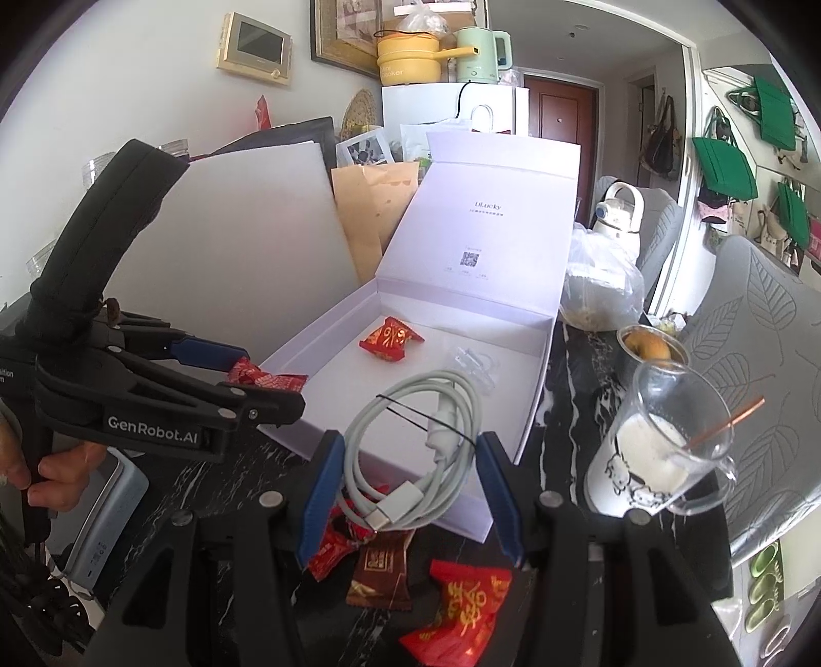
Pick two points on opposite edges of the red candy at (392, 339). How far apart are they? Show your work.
True size ~ 5.1 cm
Opposite edges: (374, 356), (408, 325)
Apparent size = sqrt((408 - 374)**2 + (356 - 325)**2) = 46 px
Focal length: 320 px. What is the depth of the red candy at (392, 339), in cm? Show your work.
Depth = focal length * true size / apparent size = 320 * 5.1 / 46 = 35.5 cm
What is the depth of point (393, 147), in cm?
67.3
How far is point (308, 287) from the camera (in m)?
0.369
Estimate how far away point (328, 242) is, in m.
0.382
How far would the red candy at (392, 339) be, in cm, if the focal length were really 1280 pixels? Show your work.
Depth = focal length * true size / apparent size = 1280 * 5.1 / 46 = 141.9 cm
